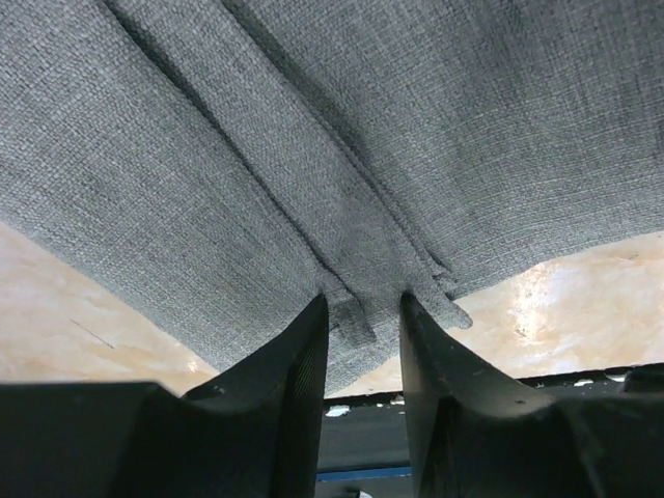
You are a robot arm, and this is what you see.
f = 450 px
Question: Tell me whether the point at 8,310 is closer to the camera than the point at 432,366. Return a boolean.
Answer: false

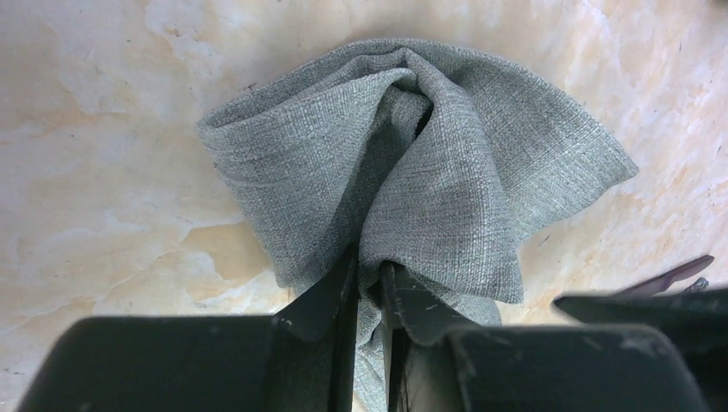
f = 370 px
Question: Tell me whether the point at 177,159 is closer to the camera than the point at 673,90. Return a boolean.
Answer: true

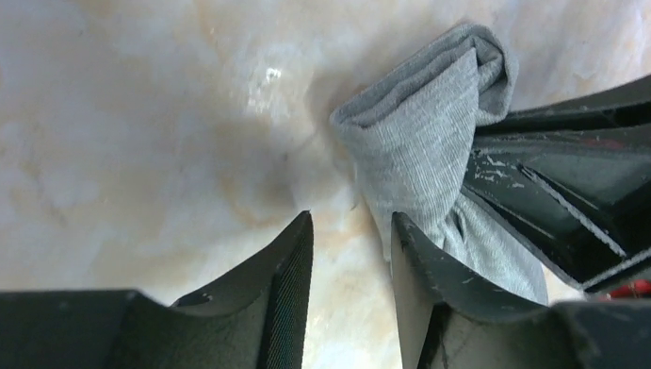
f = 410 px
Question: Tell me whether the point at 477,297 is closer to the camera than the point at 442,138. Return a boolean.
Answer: true

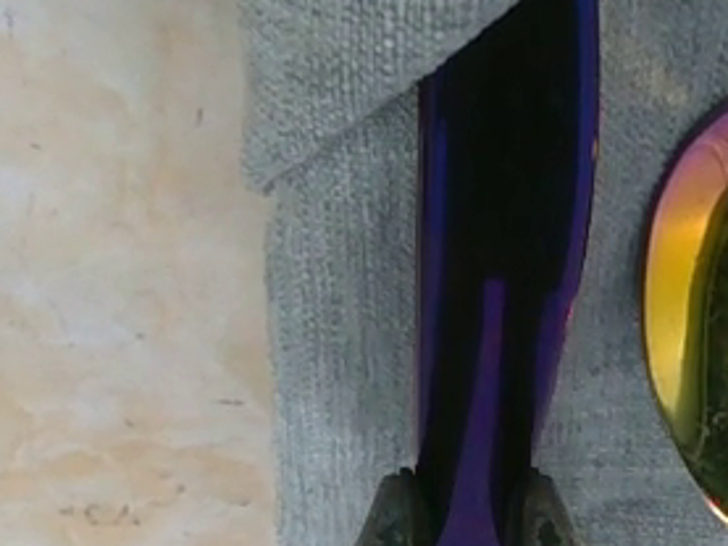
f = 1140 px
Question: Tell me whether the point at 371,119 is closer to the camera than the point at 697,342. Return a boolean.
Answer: true

